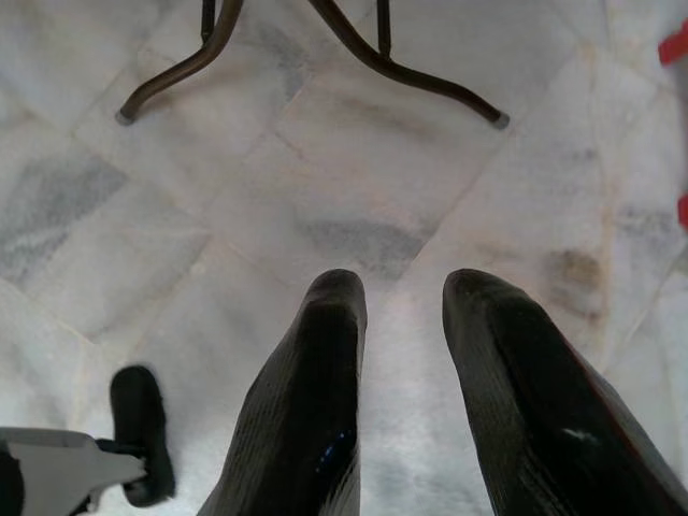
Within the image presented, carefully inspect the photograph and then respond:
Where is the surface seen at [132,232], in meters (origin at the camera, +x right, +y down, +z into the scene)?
(-0.346, -0.040, 0.706)

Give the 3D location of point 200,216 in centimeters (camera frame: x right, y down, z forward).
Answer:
(-23.5, -6.6, 70.7)

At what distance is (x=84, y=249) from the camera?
70.4 cm

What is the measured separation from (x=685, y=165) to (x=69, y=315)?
1.024 m

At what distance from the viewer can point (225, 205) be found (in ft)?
2.327

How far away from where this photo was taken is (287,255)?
2.270ft

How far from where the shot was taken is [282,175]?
2.345 feet

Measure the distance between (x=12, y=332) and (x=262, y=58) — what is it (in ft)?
1.989

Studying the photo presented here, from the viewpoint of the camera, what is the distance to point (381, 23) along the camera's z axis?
1.976 feet

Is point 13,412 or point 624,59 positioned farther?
point 624,59

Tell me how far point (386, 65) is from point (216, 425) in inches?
22.44

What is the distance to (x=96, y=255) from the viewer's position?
0.702 m

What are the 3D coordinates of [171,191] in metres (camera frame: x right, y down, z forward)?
(-0.287, -0.108, 0.717)

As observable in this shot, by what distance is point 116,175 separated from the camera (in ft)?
2.383

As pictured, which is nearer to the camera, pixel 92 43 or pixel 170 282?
pixel 170 282

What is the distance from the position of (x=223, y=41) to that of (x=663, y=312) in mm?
762

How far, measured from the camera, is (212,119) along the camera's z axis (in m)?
0.738

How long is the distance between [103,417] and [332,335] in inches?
28.68

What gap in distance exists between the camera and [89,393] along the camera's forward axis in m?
0.662

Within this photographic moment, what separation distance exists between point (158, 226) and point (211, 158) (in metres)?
0.141

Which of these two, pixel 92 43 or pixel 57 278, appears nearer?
pixel 57 278
